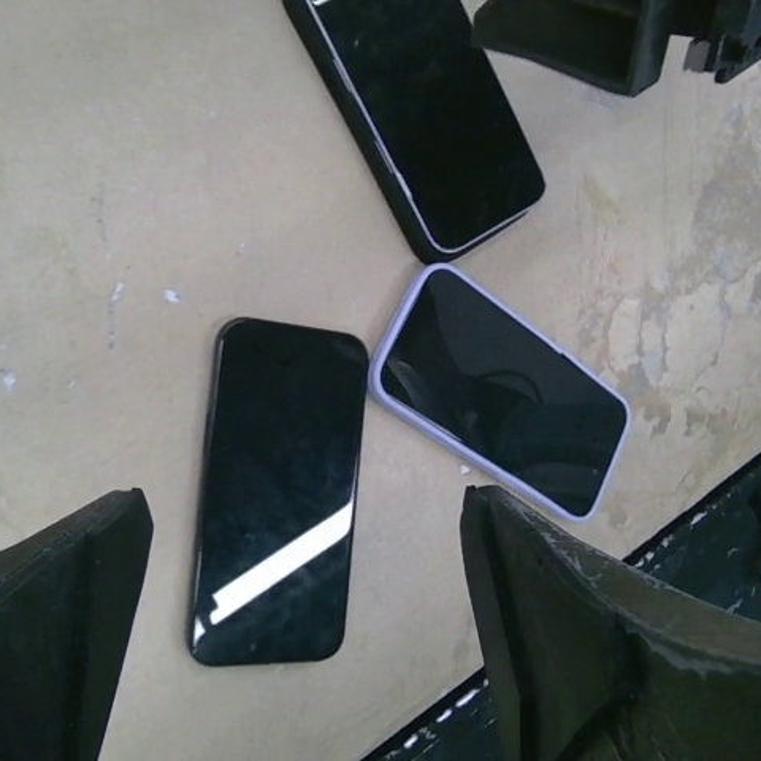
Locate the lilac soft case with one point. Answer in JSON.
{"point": [501, 392]}
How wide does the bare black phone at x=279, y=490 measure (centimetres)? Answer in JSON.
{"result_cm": 6.9}
